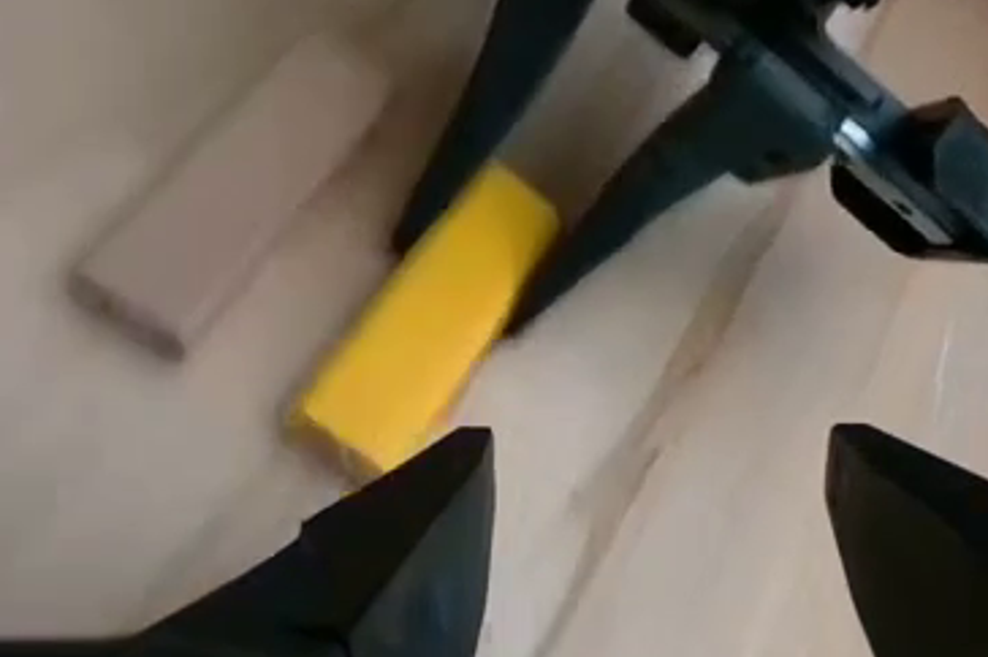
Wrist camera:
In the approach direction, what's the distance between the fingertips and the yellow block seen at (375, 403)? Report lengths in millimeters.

57

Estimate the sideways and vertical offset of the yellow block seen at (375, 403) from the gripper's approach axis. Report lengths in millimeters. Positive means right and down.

(-51, 20)

